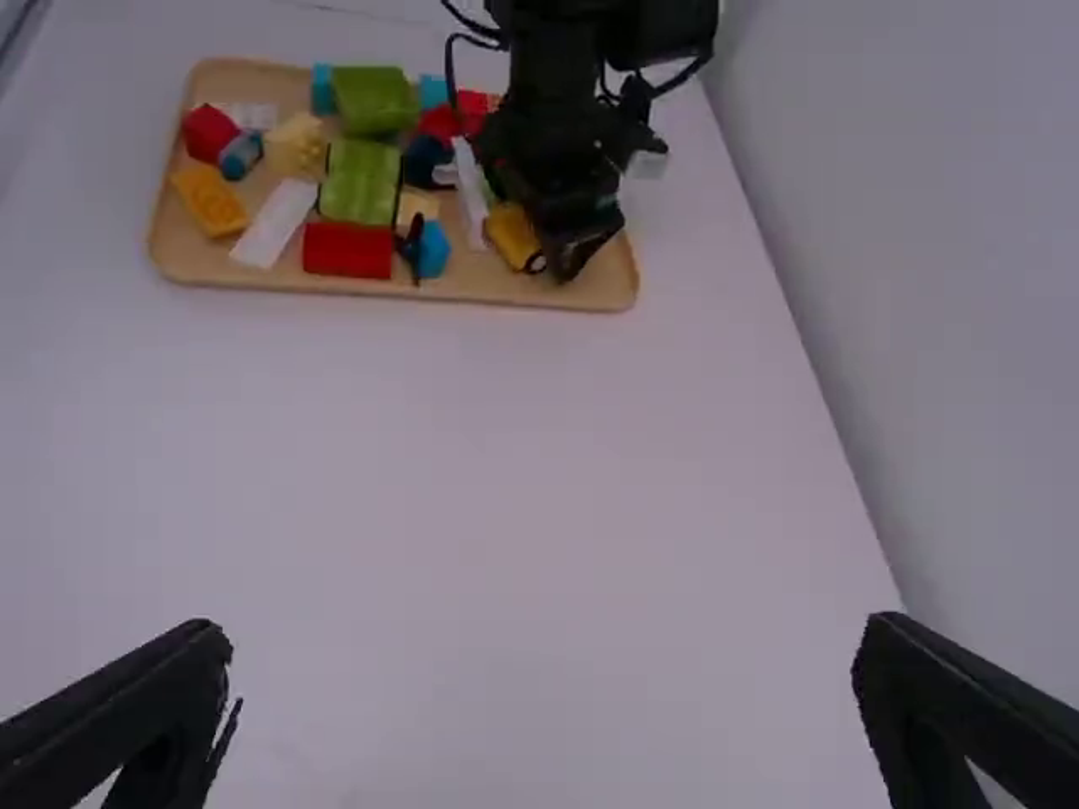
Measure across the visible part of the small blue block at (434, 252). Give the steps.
Physical size ≈ 4.3 cm
Opposite edges: (433, 279), (437, 222)
Size in pixels = sqrt((437 - 433)^2 + (279 - 222)^2) = 57 px
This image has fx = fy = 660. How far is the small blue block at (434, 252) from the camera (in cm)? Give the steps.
Distance = focal length * physical size / size in pixels = 660 * 4.3 / 57 = 49.8 cm
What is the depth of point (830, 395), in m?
0.586
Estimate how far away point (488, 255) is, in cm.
54.6
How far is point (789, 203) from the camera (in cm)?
65.3
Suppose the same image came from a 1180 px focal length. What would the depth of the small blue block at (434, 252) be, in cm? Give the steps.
Distance = focal length * physical size / size in pixels = 1180 * 4.3 / 57 = 89.0 cm
